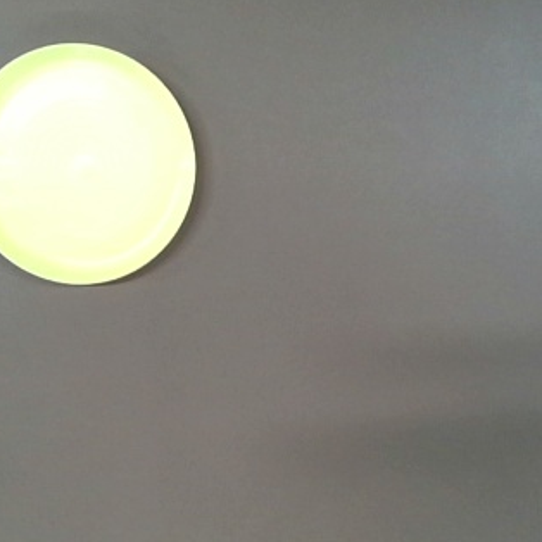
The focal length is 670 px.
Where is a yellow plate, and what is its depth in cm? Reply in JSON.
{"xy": [75, 163], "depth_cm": 52.9}
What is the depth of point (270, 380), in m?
0.566
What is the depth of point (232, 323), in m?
0.558
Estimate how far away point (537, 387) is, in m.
0.568
